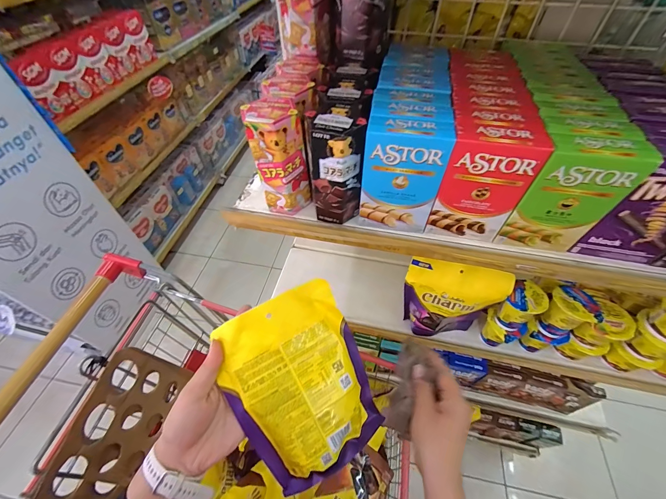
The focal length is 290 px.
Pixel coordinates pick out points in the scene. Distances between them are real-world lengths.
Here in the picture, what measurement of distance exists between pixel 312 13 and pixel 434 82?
18.9 centimetres

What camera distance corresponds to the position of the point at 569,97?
1.054 feet

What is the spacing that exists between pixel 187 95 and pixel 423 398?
1.969 metres

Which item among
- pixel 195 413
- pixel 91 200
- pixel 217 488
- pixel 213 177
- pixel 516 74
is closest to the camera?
pixel 195 413

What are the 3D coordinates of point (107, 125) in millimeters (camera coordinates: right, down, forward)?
(-978, -537, 1271)

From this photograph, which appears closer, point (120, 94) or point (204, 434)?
point (204, 434)

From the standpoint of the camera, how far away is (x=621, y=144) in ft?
0.868

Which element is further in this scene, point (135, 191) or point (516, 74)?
point (135, 191)

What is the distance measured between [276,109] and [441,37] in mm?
444

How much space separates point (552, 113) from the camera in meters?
0.300

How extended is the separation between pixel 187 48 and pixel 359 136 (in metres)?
1.845

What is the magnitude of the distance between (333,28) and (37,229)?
3.574 ft

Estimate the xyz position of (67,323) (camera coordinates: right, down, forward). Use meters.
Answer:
(-0.473, 0.133, 0.524)

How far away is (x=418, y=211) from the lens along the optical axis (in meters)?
0.360

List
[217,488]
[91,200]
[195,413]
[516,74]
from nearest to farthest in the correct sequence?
[195,413]
[516,74]
[217,488]
[91,200]

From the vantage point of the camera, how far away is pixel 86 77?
1.151 metres

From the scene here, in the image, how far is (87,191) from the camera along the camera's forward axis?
3.532 feet

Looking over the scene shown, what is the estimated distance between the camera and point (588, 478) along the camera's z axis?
113.2cm

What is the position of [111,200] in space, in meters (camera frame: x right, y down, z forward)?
(-1.001, -0.223, 1.325)

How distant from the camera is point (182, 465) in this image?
0.969 feet

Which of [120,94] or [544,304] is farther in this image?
[120,94]

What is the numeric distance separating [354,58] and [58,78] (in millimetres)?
1254

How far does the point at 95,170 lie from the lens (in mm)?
1238
